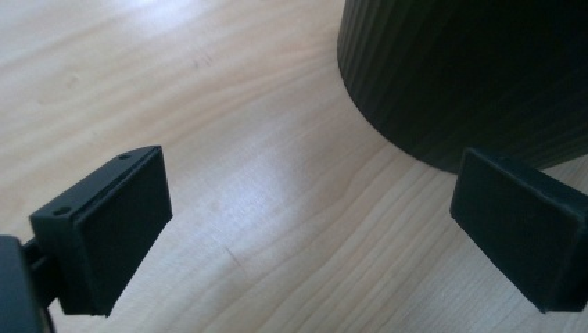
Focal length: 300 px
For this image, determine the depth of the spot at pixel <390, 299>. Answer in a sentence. By my estimate, the spot at pixel <390, 299> is 16.7 cm from the camera.
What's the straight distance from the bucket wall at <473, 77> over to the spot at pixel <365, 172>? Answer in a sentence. Taking depth into account, the bucket wall at <473, 77> and the spot at pixel <365, 172> are 8.4 cm apart.
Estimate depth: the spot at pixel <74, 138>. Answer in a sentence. The depth of the spot at pixel <74, 138> is 18.9 cm.
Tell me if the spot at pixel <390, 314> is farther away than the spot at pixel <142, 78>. Nope
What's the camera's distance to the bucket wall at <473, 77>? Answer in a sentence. Relative to the camera, the bucket wall at <473, 77> sits at a depth of 13.3 cm.
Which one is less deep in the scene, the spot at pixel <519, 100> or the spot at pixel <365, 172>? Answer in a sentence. Between the spot at pixel <519, 100> and the spot at pixel <365, 172>, the one more in the foreground is the spot at pixel <519, 100>.
